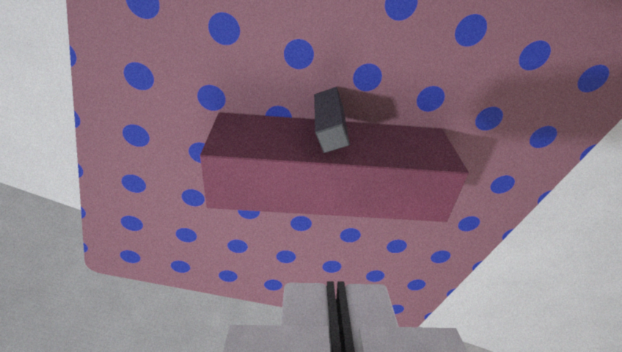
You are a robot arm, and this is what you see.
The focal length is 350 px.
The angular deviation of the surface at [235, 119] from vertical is 0°.
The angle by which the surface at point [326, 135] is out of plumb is 89°.
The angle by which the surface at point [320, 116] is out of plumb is 0°.
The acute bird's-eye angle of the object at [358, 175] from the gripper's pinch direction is 3°.
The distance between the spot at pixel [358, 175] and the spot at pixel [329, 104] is 5 centimetres.
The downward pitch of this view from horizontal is 53°.
